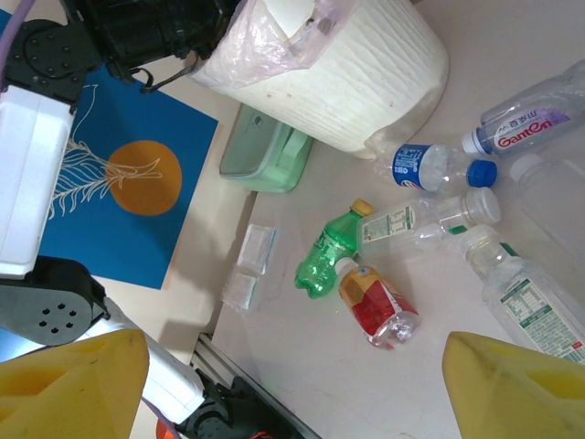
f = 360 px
Input: Is the separation between the blue cap located at (483, 173) and the camera under 78 cm? (Y/N)
Output: Y
Input: Is the separation between the pale tabletop located at (302, 367) and the camera under 20 cm? (Y/N)
Output: N
Input: Is the separation between the yellow cap located at (363, 208) and the camera under 21 cm? (Y/N)
Output: N
Input: Is the separation between the spot at (78, 37) and the camera under 20 cm? (Y/N)
Output: N
Input: Is the separation between the red-labelled bottle located at (377, 309) and the camera under 18 cm? (Y/N)
Output: N
Input: Is the separation between the spot at (223, 340) and the camera under 160 cm? (Y/N)
Output: Y
